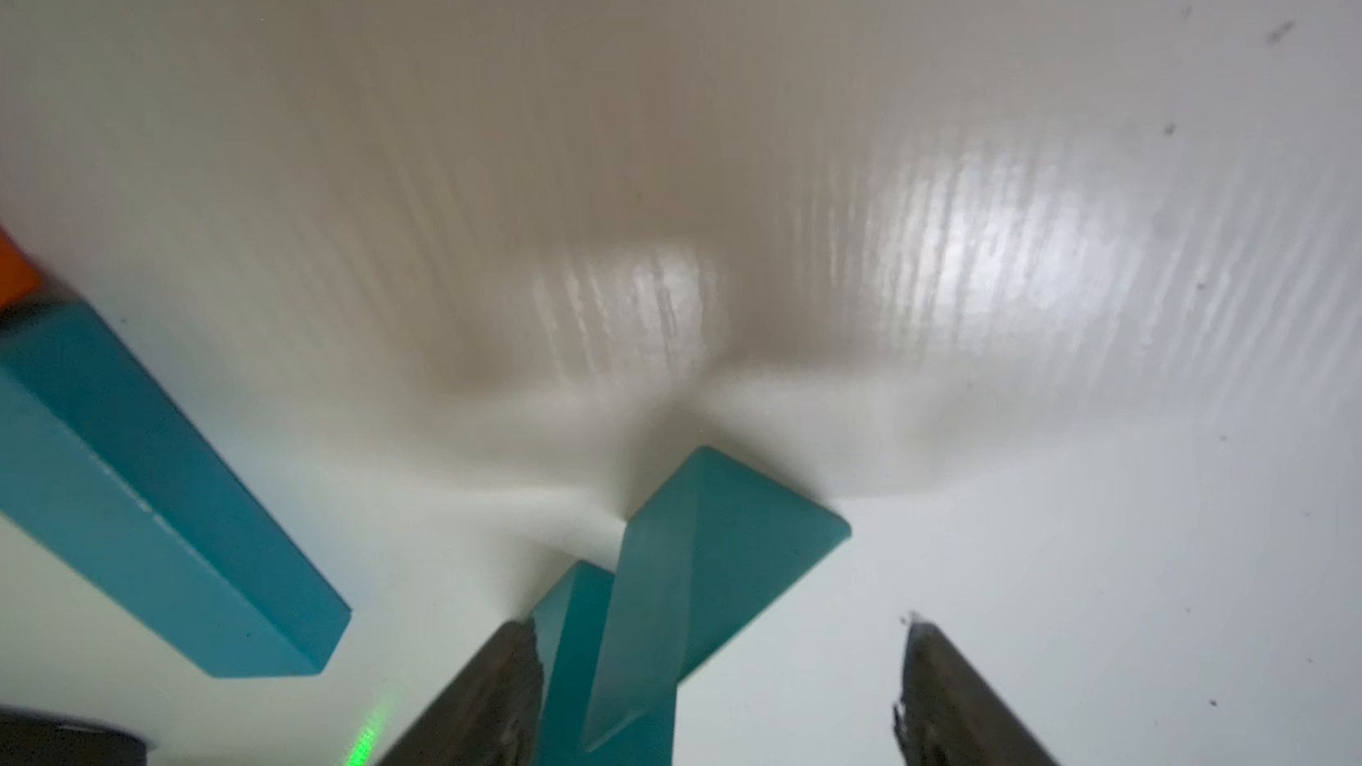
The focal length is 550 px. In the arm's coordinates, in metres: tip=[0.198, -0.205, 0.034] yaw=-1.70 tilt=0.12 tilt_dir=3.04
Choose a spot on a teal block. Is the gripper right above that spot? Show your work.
Teal block: at (74, 456)
Spot straight below the gripper: (718, 520)
Gap right in the picture: about -0.106 m
Gap up in the picture: about 0.031 m
Picture right, in the arm's axes = (cos(yaw), sin(yaw)) = (cos(-1.70), sin(-1.70)) = (-0.129, -0.992)
Picture up, in the arm's axes = (-sin(yaw), cos(yaw)) = (0.992, -0.129)
Move = gap right * picture right + gap up * picture up = -0.106 * (-0.129, -0.992) + 0.031 * (0.992, -0.129) = (0.044, 0.101) m
Target = tip + move = (0.198, -0.205) + (0.044, 0.101) = (0.242, -0.104) m
Length of the move = sqrt(0.044^2 + 0.101^2) = 0.110 m
Lined up (within 0.02 m)? 0.110 >= 0.02, so no
